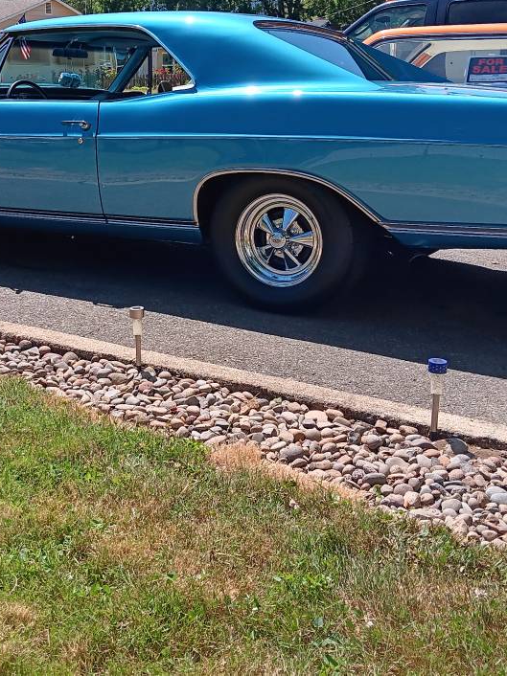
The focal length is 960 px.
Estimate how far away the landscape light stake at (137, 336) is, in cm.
419.5
